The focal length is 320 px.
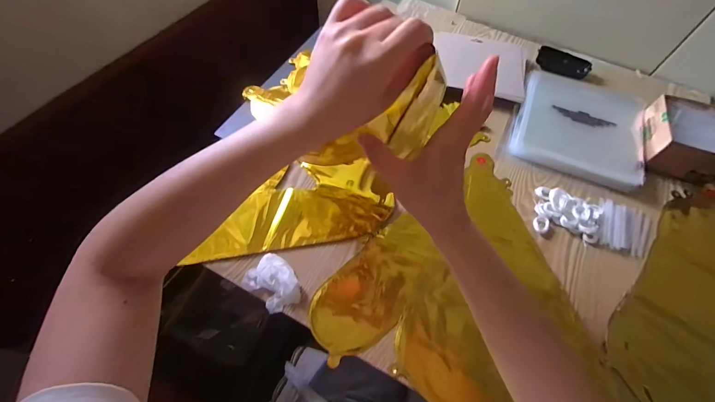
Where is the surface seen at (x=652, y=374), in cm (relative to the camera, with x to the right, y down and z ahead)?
(40.4, 23.8, 43.5)

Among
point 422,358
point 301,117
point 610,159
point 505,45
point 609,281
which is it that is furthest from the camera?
point 505,45

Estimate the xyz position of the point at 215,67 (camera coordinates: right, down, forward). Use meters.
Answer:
(-0.434, -0.409, 0.973)

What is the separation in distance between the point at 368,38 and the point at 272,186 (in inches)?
14.28

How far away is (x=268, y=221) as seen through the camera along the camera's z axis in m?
0.518

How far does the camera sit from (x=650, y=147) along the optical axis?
563mm

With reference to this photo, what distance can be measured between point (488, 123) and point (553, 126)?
114 millimetres

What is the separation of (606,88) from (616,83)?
3.4cm

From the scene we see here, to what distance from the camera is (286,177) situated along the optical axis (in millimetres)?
555

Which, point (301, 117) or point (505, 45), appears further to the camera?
point (505, 45)

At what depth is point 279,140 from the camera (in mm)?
250

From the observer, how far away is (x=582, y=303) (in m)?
0.467

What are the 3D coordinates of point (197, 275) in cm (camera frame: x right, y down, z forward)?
(-43.0, 20.0, 85.4)

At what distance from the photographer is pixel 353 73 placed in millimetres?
222

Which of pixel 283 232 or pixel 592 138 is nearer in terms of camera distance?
pixel 283 232

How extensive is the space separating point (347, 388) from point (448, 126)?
0.517 metres

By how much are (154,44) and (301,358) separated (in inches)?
33.65

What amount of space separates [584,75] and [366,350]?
0.726 m

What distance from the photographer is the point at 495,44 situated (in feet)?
2.248

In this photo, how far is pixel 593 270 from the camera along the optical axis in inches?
19.32

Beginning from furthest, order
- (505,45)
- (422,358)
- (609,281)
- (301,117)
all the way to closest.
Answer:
1. (505,45)
2. (609,281)
3. (422,358)
4. (301,117)

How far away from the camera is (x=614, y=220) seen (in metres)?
0.522

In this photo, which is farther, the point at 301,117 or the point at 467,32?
the point at 467,32
